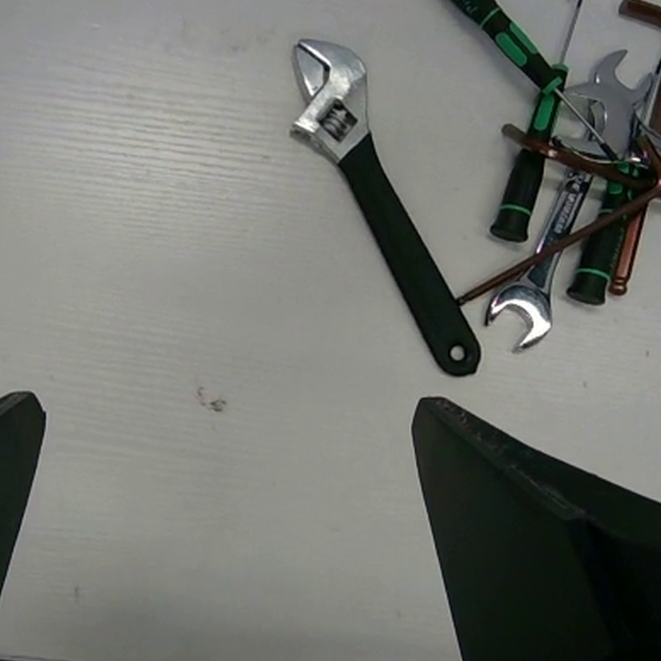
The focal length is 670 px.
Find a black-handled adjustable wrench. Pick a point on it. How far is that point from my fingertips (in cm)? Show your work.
Where the fingertips would meet: at (227, 409), depth ≈ 14.9 cm
Black-handled adjustable wrench: at (332, 75), depth ≈ 33.9 cm
Forward = object depth − fingertip depth = 33.9 − 14.9 = 19.0 cm
Right of the fingertips ≈ 4.7 cm
Down from the fingertips ≈ -14.9 cm
Straight-line distance = √(forward² + right² + down²) = √(19.0² + 4.7² + (-14.9)²) = 24.6 cm
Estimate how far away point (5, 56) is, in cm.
33.5
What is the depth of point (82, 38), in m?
0.34
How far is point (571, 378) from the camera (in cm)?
34.8
